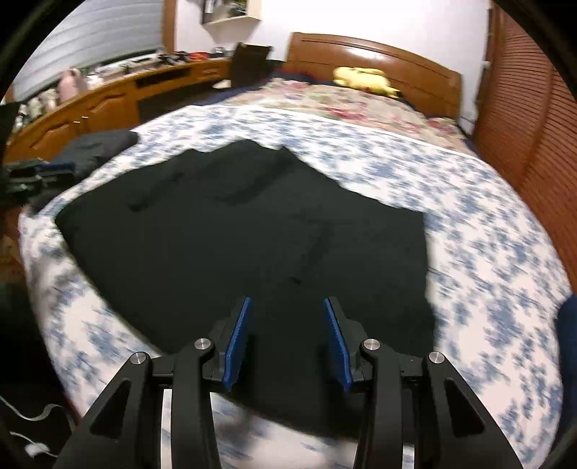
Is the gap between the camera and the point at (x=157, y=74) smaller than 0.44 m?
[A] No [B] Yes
[A] No

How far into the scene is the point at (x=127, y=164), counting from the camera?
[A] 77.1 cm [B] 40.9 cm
[B] 40.9 cm

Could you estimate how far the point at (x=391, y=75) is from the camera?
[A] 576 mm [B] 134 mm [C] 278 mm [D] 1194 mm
[D] 1194 mm

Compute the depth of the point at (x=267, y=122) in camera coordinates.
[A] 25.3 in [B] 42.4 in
[A] 25.3 in

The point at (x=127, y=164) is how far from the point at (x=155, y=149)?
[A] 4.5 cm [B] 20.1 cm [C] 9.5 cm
[C] 9.5 cm

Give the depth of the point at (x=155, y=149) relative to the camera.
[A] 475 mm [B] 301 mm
[A] 475 mm

